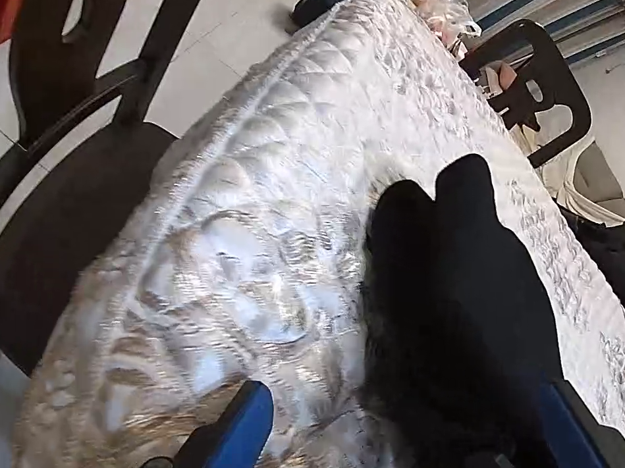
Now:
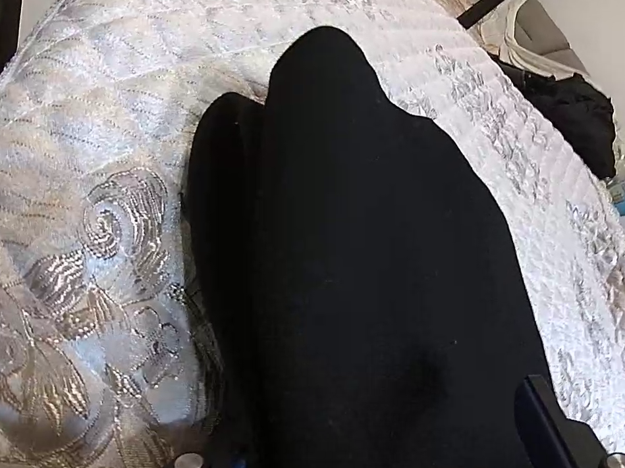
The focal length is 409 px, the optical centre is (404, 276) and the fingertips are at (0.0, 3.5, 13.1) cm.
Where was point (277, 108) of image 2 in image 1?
[445, 202]
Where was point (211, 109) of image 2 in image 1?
[392, 189]
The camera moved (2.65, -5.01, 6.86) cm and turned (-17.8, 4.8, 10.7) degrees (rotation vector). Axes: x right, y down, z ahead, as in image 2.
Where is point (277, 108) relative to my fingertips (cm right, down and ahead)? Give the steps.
Match in image 1: (445, 202)
Lens distortion: too large to triangulate
Estimated depth ≈ 11.5 cm
Right of the camera ≈ -4.0 cm
Down from the camera ≈ -5.2 cm
Offset = (right, down, depth) - fingertips = (-4.0, -5.2, 11.5) - (0.0, 3.5, 13.1) = (-4.0, -8.7, -1.6) cm
If I closed now, would that point be between the fingertips? no
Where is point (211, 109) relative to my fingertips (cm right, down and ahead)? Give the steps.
Match in image 1: (392, 189)
Lens distortion: too large to triangulate
Estimated depth ≈ 11.6 cm
Right of the camera ≈ -6.4 cm
Down from the camera ≈ -5.5 cm
Offset = (right, down, depth) - fingertips = (-6.4, -5.5, 11.6) - (0.0, 3.5, 13.1) = (-6.4, -9.0, -1.5) cm
If I closed now, would that point be between the fingertips? no
